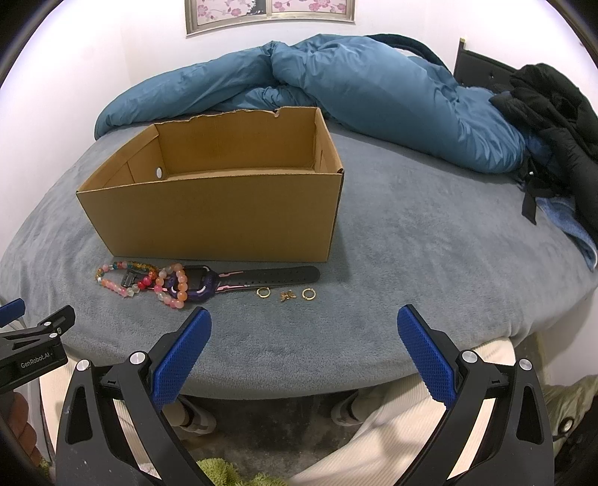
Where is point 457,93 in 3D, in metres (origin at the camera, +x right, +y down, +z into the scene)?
(0.551, -0.554, 0.558)

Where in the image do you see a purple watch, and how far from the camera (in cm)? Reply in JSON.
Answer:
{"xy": [239, 279], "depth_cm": 22.7}

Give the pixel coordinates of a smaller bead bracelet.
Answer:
[173,283]

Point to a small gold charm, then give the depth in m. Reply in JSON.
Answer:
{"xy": [286, 296], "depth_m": 0.219}

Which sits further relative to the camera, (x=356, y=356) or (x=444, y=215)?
(x=444, y=215)

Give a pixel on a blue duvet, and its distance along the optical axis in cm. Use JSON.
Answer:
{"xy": [355, 93], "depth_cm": 41.4}

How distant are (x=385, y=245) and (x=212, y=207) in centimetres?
20.1

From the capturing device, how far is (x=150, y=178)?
0.323 m

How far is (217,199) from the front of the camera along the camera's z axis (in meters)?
0.180

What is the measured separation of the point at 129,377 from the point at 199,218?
0.545ft

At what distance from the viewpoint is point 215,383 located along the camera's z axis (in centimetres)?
16.5

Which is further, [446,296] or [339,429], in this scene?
[339,429]

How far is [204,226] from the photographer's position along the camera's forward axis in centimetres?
20.3

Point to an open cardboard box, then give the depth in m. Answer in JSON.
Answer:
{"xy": [224, 221], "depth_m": 0.200}

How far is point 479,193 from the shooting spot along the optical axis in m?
0.377

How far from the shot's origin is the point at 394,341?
0.605 feet

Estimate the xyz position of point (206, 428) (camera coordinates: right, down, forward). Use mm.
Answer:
(-277, 509, 446)

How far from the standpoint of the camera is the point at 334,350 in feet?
0.600

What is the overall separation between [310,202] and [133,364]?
166mm

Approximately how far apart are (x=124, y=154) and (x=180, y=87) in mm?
515

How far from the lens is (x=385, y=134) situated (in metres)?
0.472

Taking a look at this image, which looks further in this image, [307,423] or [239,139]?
[307,423]
